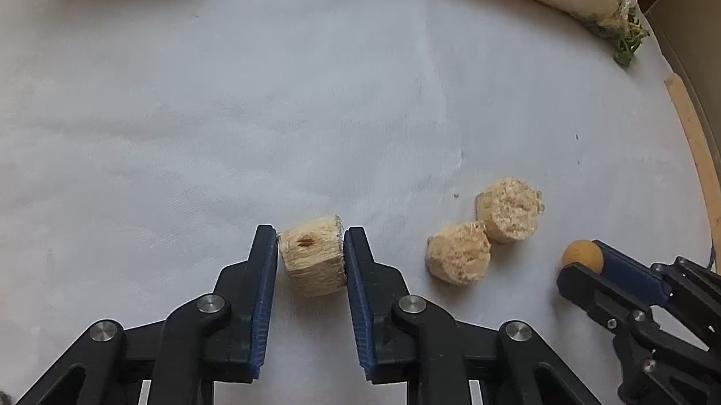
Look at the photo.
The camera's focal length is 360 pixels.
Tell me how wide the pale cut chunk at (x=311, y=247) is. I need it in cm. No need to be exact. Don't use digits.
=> Two centimetres.
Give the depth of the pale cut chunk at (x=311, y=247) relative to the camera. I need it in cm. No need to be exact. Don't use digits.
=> Eleven centimetres.
